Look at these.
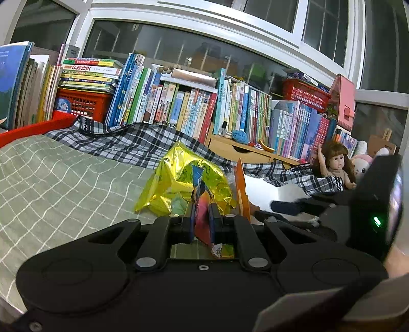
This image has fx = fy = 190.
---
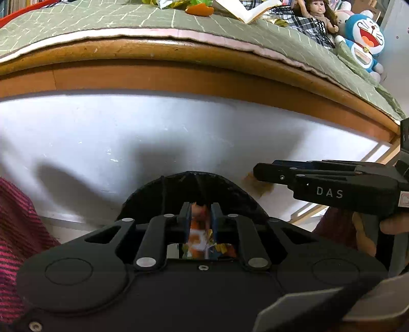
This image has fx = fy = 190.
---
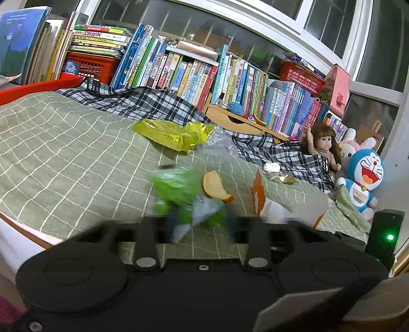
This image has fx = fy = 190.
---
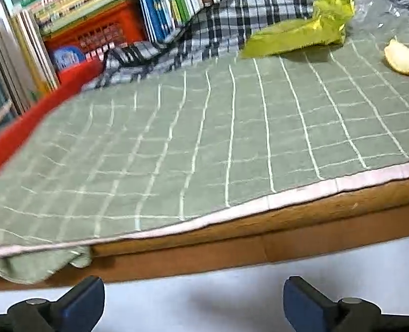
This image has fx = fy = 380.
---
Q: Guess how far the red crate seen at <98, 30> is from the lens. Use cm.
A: around 75 cm
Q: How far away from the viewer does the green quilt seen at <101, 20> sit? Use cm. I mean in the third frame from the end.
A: around 15 cm
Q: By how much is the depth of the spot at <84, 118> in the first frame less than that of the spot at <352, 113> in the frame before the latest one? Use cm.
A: 29 cm
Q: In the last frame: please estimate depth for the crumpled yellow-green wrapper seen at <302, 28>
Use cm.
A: around 41 cm
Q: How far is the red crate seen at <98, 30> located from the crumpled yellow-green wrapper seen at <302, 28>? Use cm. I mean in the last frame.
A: around 50 cm
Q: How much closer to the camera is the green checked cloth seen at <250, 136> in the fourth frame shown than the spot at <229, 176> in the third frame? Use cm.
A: 7 cm
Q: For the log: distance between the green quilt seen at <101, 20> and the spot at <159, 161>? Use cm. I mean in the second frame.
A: around 25 cm
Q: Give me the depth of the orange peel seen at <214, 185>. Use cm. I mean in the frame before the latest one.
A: around 31 cm
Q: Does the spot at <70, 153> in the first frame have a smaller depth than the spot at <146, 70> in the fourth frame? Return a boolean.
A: true
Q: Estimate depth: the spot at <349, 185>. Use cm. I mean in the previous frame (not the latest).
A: around 53 cm
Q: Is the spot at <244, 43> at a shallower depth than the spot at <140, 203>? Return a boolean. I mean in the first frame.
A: false
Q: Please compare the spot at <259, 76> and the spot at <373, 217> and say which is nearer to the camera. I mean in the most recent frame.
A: the spot at <373, 217>
